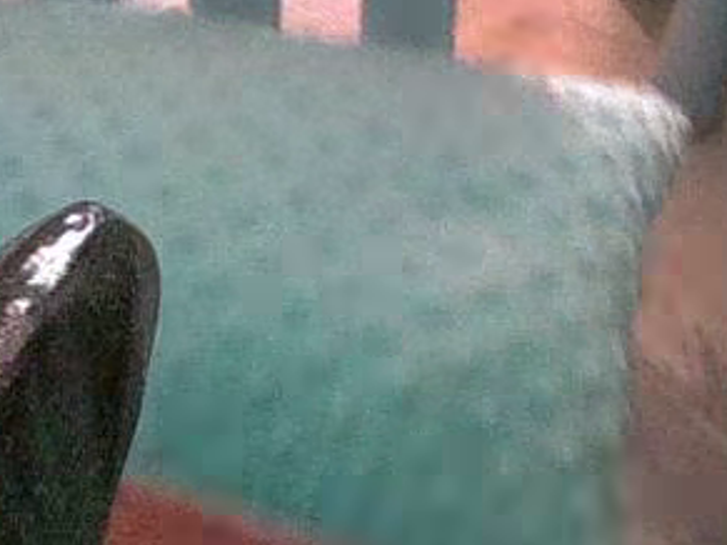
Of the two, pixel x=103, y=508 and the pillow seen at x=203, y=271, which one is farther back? The pillow seen at x=203, y=271
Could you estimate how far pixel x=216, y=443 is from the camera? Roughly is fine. 33 cm
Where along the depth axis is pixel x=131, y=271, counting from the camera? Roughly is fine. 9 cm
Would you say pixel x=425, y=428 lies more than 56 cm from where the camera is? Nope
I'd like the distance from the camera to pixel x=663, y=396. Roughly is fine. 90 cm
